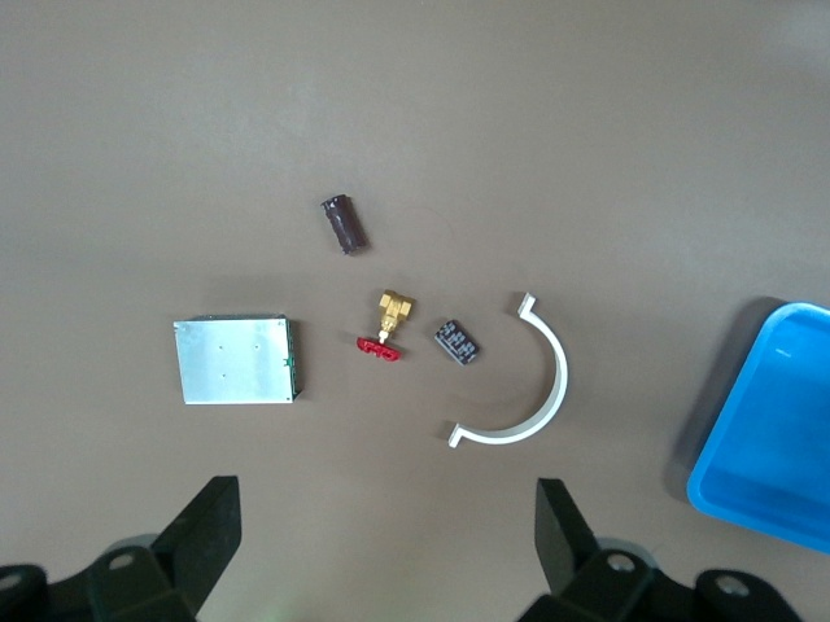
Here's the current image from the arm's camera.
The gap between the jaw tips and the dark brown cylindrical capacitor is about 0.42 meters.
